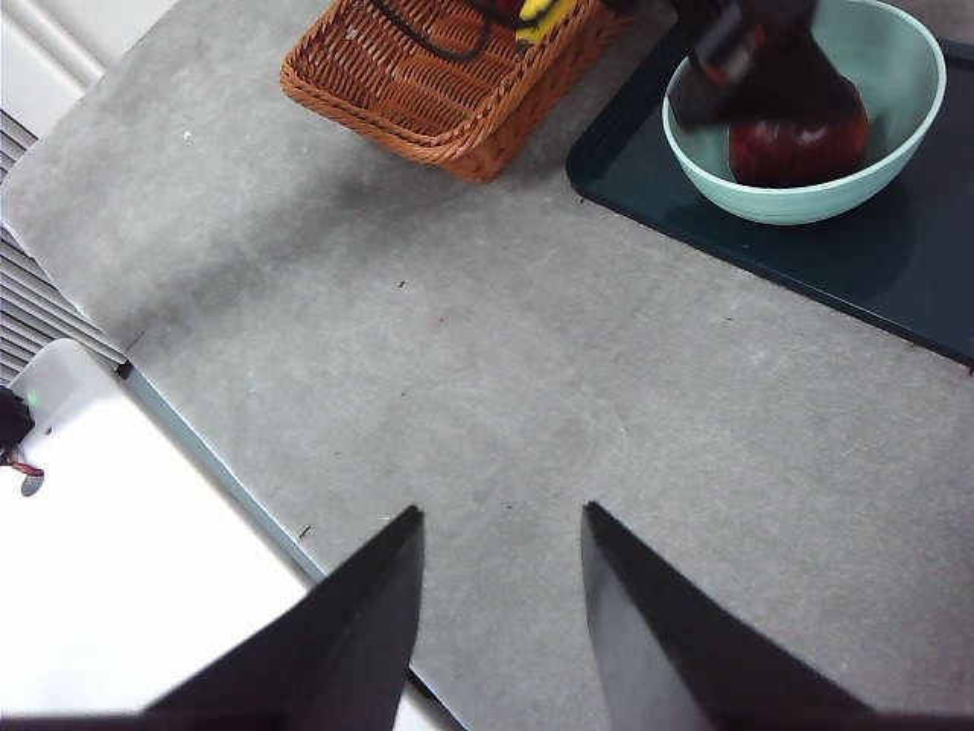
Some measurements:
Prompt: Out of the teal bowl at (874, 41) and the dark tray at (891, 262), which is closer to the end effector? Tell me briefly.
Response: I'd say the dark tray.

